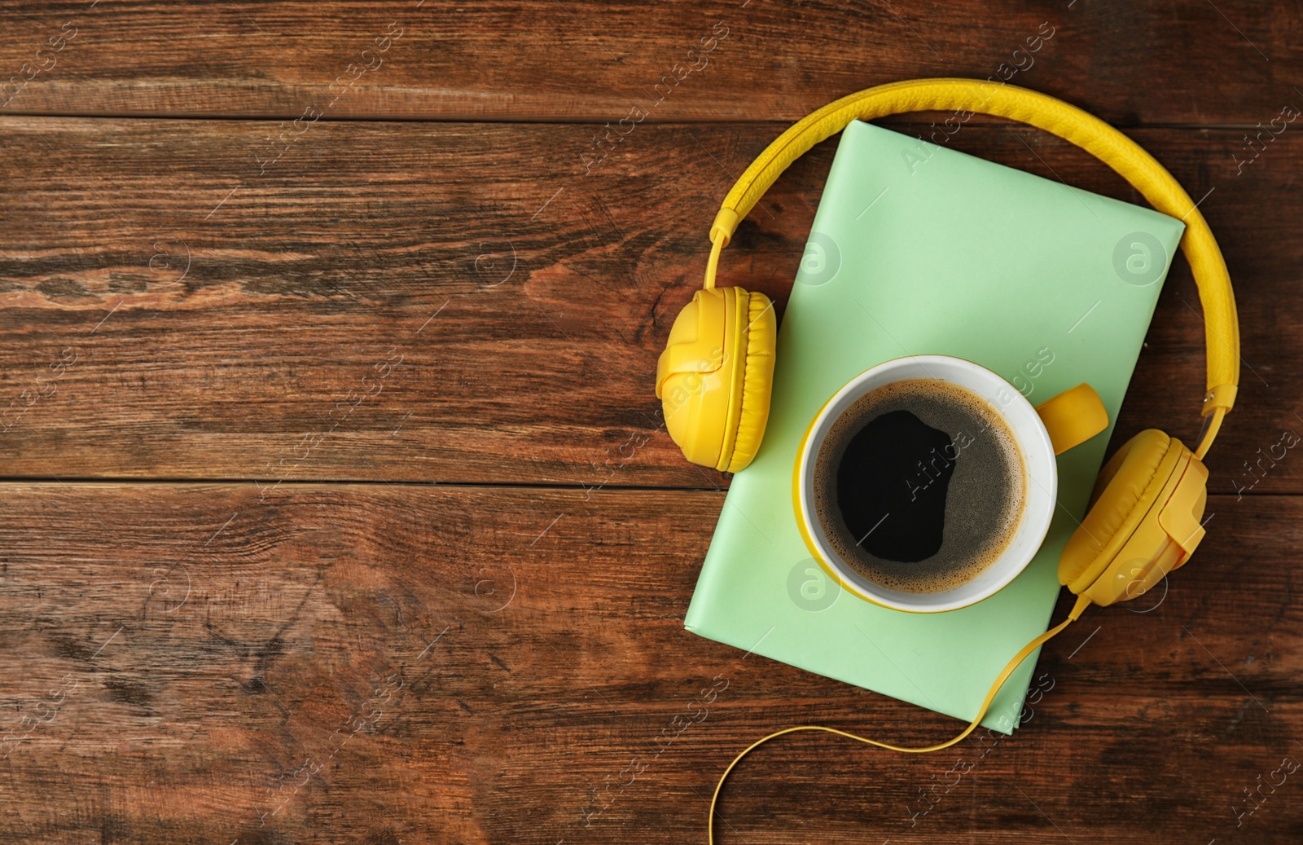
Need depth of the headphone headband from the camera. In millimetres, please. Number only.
385
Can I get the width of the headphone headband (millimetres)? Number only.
170
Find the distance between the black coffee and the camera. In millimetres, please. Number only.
349
